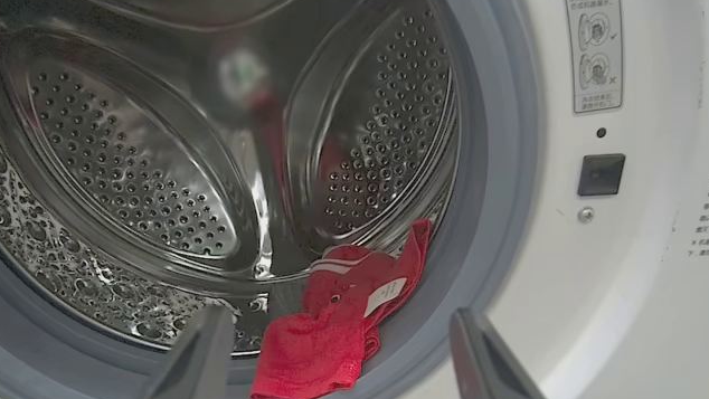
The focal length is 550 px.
Query: Where along the depth axis is point [536, 348], counting from the camera? I need it in cm. Leave out the unit.
Result: 31.4
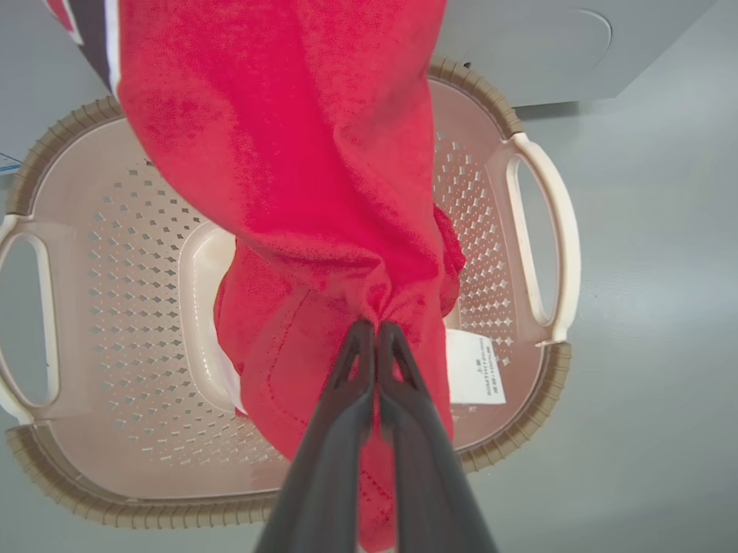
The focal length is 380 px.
Query: Where along the depth axis is point [480, 98], counting from the camera? I need it in cm. Leave out the unit.
Result: 20.3
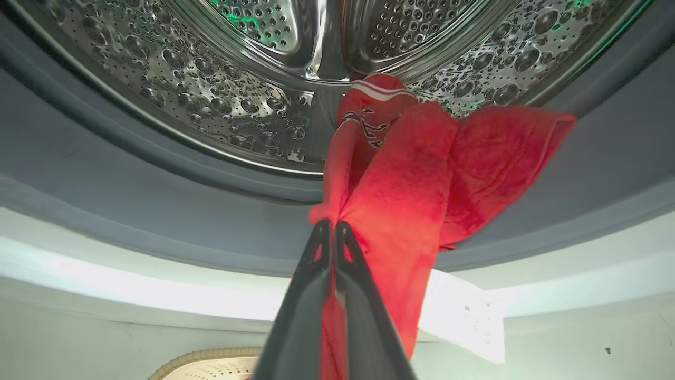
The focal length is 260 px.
Query: Where along the depth axis is point [155, 120], counting from the camera? I need it in cm. Leave out the unit.
Result: 16.9
